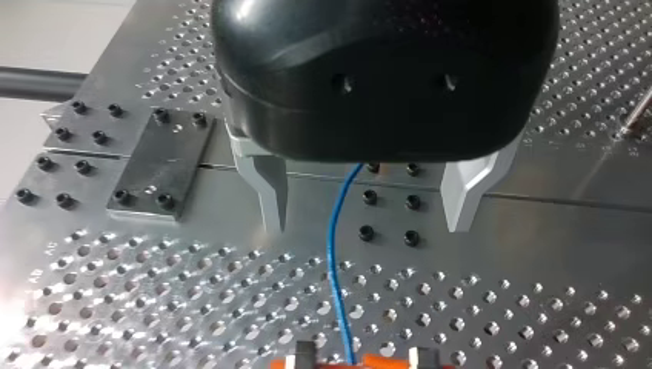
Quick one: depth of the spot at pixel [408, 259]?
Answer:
Roughly 0.304 metres.
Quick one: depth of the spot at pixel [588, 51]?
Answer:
Roughly 0.430 metres.
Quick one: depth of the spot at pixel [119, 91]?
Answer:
Roughly 0.397 metres.
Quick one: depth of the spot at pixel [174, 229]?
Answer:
Roughly 0.317 metres.
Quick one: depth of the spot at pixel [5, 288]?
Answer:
Roughly 0.291 metres.
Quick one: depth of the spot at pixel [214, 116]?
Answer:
Roughly 0.381 metres.
